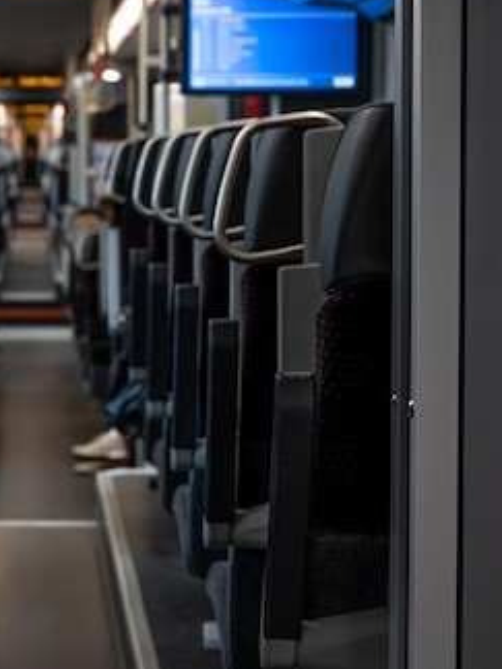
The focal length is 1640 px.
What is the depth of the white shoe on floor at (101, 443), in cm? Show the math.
Edges: (70, 448), (129, 448)
Physical size ≈ 28.7 cm
Size in pixels = 129 - 70 = 59 px
Depth = focal length * physical size / size in pixels = 1640 * 28.7 / 59 = 797.8 cm
